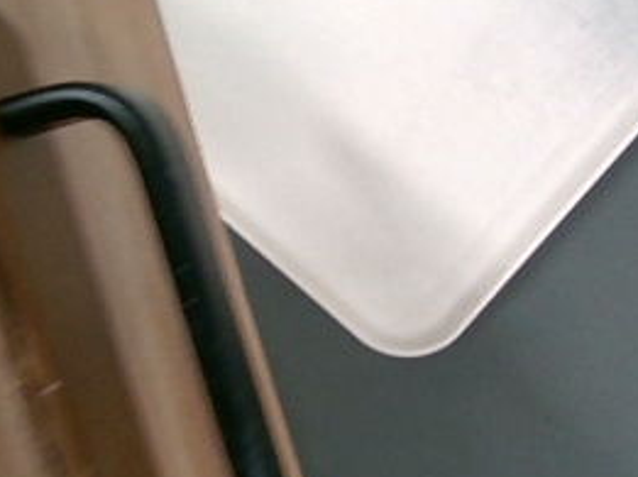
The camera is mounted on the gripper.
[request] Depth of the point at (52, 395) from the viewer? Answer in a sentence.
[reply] The point at (52, 395) has a depth from the camera of 18.4 cm.
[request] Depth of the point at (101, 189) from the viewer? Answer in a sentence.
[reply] The point at (101, 189) has a depth from the camera of 21.7 cm.
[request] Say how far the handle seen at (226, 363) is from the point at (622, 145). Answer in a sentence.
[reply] The distance of the handle seen at (226, 363) from the point at (622, 145) is about 27.9 cm.
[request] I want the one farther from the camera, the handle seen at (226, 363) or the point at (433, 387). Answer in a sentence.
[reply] Between the handle seen at (226, 363) and the point at (433, 387), the object deeper in the scene is the point at (433, 387).
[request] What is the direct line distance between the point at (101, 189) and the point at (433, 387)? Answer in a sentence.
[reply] A straight line from the point at (101, 189) to the point at (433, 387) would be 26.8 cm long.
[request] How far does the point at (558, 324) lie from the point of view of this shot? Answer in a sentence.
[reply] The estimated depth of the point at (558, 324) from the camera is 42.9 cm.
